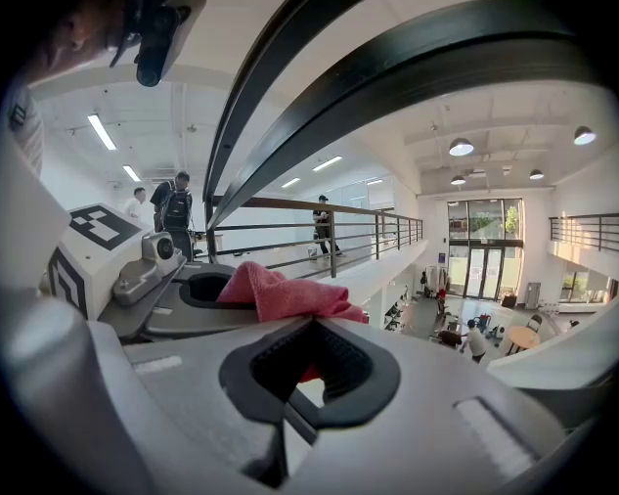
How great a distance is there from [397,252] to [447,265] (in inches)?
173.36

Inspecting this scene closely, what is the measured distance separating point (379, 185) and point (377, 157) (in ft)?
7.32

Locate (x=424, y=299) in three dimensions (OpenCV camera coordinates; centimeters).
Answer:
(498.1, 230.1, 523.2)

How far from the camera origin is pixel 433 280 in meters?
5.14

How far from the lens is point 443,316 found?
9.813 ft

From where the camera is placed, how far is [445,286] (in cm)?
478.1

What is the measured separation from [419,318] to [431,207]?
454.3cm

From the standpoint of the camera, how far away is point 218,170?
416mm

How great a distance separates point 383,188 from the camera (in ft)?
13.96

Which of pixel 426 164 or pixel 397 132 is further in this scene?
pixel 426 164

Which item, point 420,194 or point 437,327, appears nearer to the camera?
point 437,327

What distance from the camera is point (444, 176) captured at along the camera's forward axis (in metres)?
4.35

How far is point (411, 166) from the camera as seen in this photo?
13.448 feet

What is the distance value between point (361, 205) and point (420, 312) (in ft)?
14.87

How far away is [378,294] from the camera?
2326 mm

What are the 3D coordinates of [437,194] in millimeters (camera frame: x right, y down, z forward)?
(5232, -2176, 4677)

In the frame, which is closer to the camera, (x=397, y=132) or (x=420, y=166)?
(x=397, y=132)
